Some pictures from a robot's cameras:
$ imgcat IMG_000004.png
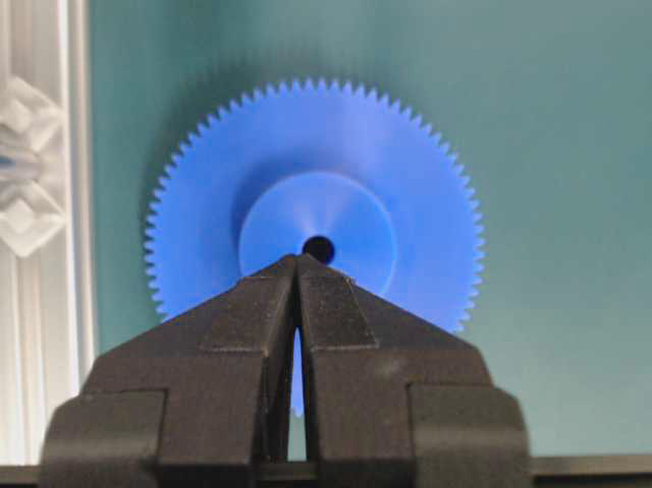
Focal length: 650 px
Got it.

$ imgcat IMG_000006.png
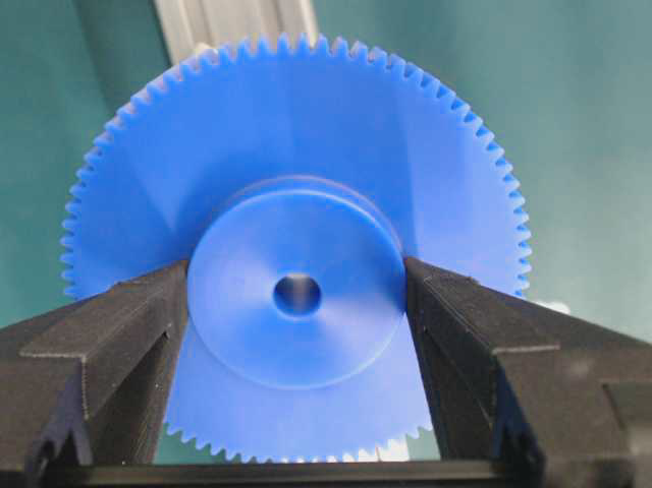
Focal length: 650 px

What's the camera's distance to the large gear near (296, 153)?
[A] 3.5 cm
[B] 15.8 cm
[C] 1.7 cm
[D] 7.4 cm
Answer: B
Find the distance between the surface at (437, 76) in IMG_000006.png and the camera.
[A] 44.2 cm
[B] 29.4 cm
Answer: B
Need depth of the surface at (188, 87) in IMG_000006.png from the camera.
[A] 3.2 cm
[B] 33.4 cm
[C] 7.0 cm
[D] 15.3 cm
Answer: D
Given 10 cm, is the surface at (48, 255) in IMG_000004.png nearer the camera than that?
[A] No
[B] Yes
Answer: A
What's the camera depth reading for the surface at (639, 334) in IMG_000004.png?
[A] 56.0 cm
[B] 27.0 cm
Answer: B
